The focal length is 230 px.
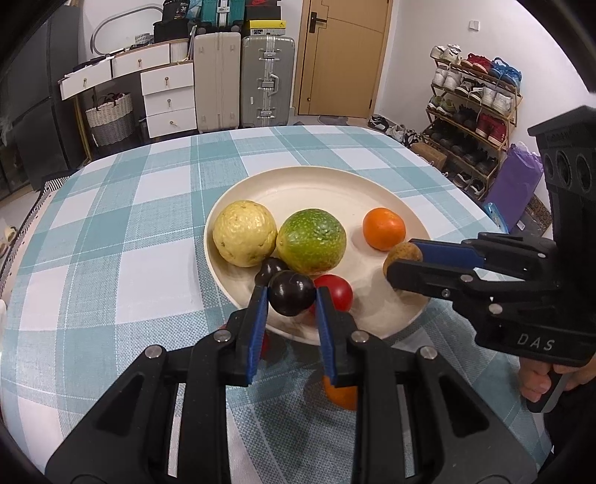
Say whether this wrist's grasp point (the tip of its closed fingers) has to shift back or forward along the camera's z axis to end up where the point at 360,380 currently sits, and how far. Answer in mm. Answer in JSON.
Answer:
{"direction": "back", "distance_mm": 69}

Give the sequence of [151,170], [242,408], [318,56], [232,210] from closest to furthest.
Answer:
[242,408]
[232,210]
[151,170]
[318,56]

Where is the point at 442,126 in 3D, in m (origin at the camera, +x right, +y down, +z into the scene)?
(1.163, -0.821, 1.336)

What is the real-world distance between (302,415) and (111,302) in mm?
165

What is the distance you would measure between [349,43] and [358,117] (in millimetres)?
832

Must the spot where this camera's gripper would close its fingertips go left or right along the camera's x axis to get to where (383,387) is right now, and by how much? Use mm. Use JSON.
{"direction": "right", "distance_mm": 28}

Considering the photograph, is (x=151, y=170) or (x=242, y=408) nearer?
(x=242, y=408)

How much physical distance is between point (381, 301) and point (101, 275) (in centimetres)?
24.4

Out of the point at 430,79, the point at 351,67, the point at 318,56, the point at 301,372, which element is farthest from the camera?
the point at 351,67

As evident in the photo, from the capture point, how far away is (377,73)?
5.941 feet

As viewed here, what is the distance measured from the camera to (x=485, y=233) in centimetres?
13.2

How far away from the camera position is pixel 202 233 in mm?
202

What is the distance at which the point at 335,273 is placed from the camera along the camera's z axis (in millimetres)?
179

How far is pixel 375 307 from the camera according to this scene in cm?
15.9

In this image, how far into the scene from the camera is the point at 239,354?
0.072 m

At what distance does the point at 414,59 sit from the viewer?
1393 mm

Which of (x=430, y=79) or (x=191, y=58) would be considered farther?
(x=430, y=79)

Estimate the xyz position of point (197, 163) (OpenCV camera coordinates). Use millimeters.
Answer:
(-134, -99, 296)

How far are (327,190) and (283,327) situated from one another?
166 millimetres

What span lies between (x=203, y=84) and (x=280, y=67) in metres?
0.498

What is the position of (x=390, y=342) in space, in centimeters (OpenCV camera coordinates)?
(7.2, 7.9, 14.1)

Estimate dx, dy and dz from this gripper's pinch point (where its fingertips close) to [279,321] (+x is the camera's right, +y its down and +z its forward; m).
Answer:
(-0.007, 0.021, 0.007)

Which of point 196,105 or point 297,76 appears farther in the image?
point 297,76

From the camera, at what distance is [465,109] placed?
3.542 ft

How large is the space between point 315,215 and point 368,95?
246.9 cm

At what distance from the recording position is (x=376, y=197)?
9.40 inches

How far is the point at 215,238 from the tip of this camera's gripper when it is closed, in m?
0.064
